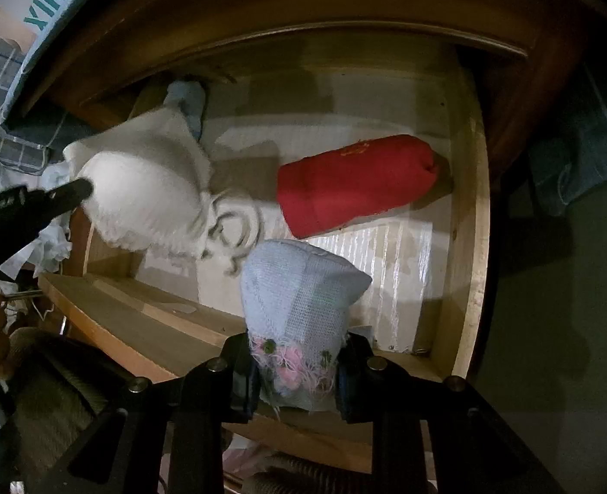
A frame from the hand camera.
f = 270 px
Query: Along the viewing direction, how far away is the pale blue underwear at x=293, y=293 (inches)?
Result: 3.7 inches
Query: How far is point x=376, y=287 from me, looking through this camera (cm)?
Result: 21.6 centimetres
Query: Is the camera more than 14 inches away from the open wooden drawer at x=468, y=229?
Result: No
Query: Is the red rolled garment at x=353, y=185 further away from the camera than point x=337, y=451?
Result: Yes
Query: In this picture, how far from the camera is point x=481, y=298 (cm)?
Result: 13.0 centimetres
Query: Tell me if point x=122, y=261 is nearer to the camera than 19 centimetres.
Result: No
